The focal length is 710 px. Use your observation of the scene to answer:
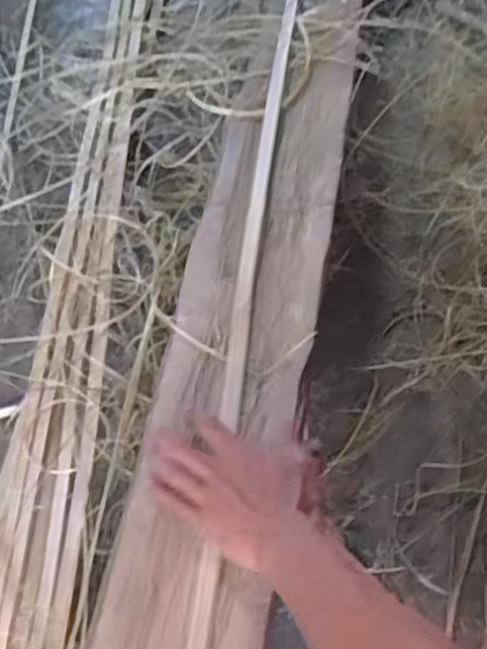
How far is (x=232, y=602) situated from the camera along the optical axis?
45.6 centimetres

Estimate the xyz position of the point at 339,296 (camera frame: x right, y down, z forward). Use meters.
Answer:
(0.096, -0.026, 0.732)

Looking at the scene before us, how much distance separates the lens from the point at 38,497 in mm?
523

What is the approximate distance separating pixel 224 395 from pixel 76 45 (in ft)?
1.727

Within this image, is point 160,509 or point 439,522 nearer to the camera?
point 160,509

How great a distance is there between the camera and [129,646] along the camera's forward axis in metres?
0.441

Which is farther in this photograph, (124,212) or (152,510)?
(124,212)

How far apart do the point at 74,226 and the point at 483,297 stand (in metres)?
0.408

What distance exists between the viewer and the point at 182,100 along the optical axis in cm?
78.6

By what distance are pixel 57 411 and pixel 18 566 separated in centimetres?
13.9

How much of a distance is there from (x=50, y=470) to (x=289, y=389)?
0.202 metres

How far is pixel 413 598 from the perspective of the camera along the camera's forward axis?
592 mm

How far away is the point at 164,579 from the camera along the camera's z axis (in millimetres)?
468

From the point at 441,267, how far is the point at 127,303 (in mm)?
324

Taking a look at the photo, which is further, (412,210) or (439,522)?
(412,210)

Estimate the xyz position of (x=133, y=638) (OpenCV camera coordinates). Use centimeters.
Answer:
(-7.3, 20.8, 44.4)

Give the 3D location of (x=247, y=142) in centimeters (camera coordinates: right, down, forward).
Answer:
(0.4, -17.2, 73.0)

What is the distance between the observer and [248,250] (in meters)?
0.650

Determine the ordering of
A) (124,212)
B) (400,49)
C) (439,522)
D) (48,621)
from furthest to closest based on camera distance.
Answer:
(400,49) → (124,212) → (439,522) → (48,621)

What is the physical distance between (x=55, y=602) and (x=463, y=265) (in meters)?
0.517

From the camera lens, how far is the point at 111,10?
0.898 metres

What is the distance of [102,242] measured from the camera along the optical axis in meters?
0.705

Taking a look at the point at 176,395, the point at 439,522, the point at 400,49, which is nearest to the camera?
the point at 176,395
